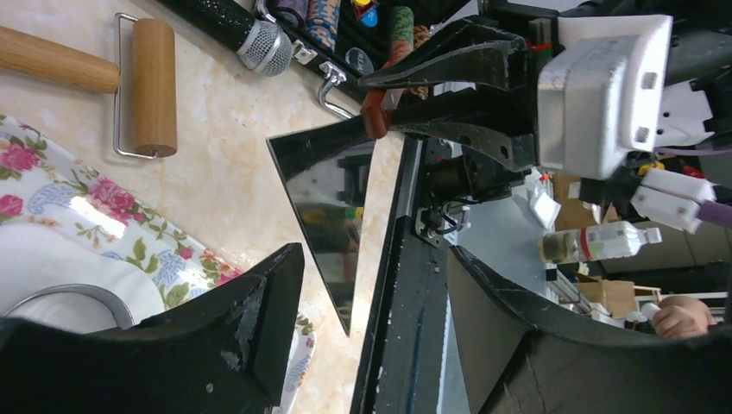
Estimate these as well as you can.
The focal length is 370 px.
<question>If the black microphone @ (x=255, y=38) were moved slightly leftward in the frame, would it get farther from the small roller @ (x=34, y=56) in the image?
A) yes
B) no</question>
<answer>B) no</answer>
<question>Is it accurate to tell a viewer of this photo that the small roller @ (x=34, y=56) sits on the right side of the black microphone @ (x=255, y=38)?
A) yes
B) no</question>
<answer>B) no</answer>
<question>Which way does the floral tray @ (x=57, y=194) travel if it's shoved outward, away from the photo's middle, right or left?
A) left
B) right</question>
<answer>A) left</answer>
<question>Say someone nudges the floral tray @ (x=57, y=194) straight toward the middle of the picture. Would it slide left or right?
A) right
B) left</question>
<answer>A) right</answer>
